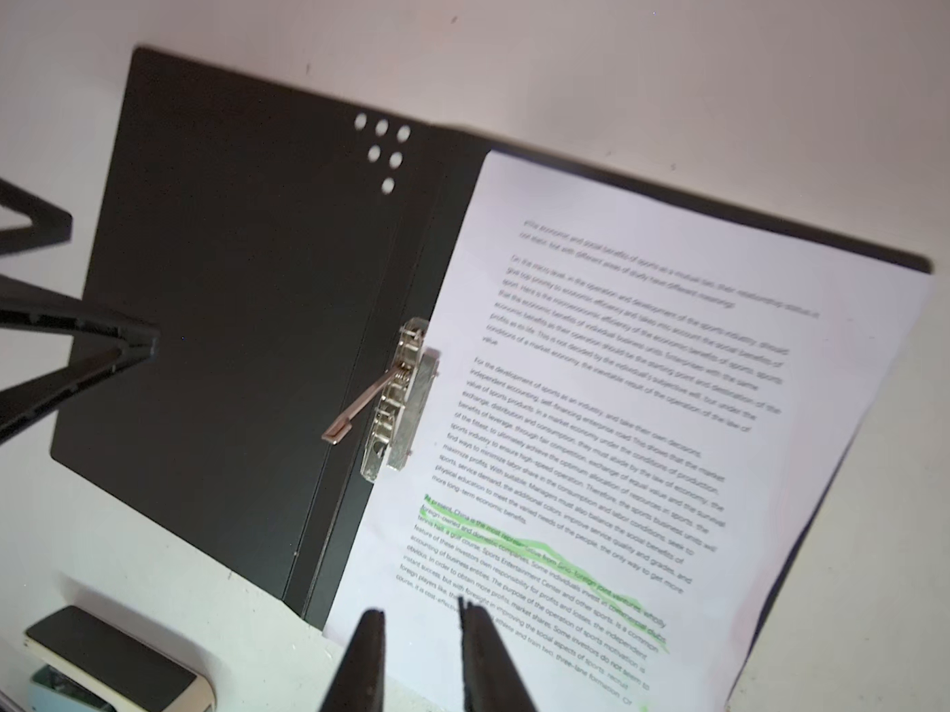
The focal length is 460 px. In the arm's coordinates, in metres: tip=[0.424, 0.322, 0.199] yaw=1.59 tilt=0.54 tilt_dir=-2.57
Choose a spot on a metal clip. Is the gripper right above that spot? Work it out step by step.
Metal clip: at (400, 403)
Going straight down, the gripper lands at: (506, 460)
Gap right in the image ≈ -0.064 m
Gap up in the image ≈ 0.030 m
Image right, in the arm's axes = (cos(yaw), sin(yaw)) = (cos(1.59), sin(1.59)) = (-0.019, 1.000)
Image up, in the arm's axes = (-sin(yaw), cos(yaw)) = (-1.000, -0.019)
Move = gap right × image right + gap up × image up = -0.064 × (-0.019, 1.000) + 0.030 × (-1.000, -0.019) = (-0.029, -0.065) m
Target = tip + move = (0.424, 0.322) + (-0.029, -0.065) = (0.395, 0.257) m
Length of the move = √((-0.029)² + (-0.065)²) = 0.071 m
Lined up (within 0.02 m)? 0.071 ≥ 0.02, so no
